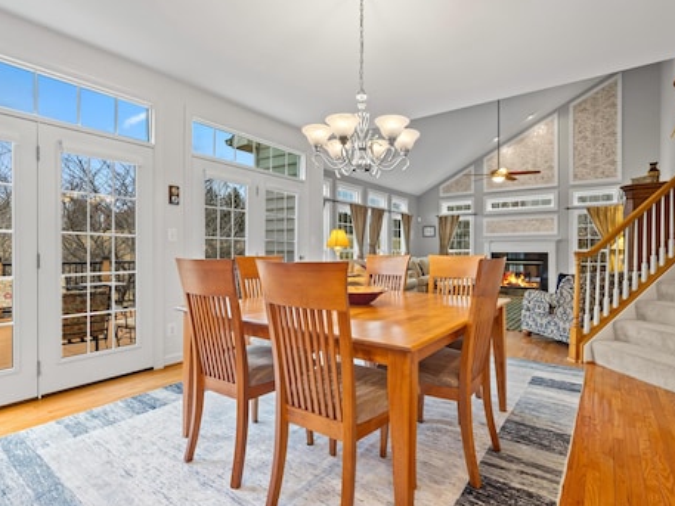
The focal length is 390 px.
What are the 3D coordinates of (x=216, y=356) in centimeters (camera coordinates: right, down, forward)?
(-58, 49, 192)

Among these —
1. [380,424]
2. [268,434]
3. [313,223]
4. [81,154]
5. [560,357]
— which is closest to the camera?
[380,424]

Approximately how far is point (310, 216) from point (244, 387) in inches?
141

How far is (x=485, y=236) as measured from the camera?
9.38 meters

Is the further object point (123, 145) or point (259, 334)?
point (123, 145)

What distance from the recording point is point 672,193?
3783 mm

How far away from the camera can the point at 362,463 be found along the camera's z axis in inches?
75.8

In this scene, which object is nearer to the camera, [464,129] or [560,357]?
[560,357]

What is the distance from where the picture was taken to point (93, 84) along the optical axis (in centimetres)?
309

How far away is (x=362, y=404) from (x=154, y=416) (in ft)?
5.44

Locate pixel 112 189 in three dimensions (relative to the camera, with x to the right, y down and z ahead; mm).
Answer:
(-1805, -515, 3248)

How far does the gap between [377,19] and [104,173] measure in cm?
238

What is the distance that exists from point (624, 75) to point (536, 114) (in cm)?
160

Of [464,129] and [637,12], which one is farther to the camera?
[464,129]

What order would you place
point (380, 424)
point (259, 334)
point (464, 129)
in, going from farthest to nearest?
point (464, 129)
point (259, 334)
point (380, 424)

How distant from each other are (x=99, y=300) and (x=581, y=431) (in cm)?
349

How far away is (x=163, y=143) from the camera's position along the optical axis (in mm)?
3528

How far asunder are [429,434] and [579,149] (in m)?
8.06

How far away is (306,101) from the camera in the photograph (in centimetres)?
405

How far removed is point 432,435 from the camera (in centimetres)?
219

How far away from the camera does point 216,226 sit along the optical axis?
158 inches

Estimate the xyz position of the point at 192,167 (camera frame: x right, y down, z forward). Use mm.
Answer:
(-1359, -812, 3765)

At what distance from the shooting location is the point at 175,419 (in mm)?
2470
